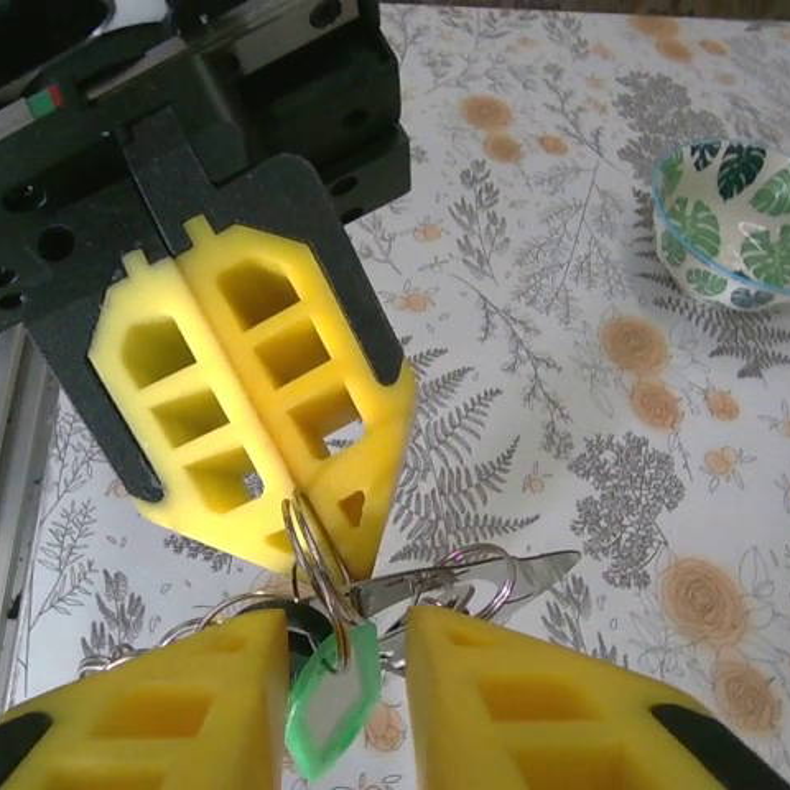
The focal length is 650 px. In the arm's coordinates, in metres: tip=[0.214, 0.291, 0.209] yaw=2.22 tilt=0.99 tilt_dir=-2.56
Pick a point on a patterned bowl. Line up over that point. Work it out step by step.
Patterned bowl: at (757, 231)
Where the gripper would land: (294, 734)
Gap right in the image ≈ 0.288 m
Gap up in the image ≈ 0.280 m
Image right, in the arm's axes = (cos(yaw), sin(yaw)) = (cos(2.22), sin(2.22)) = (-0.605, 0.797)
Image up, in the arm's axes = (-sin(yaw), cos(yaw)) = (-0.797, -0.605)
Move = gap right * image right + gap up * image up = 0.288 * (-0.605, 0.797) + 0.280 * (-0.797, -0.605) = (-0.397, 0.060) m
New position = tip + move = (0.214, 0.291) + (-0.397, 0.060) = (-0.183, 0.351) m
Length of the move = sqrt((-0.397)^2 + 0.060^2) = 0.402 m
Lined up already (within 0.02 m)? 0.402 >= 0.02, so no
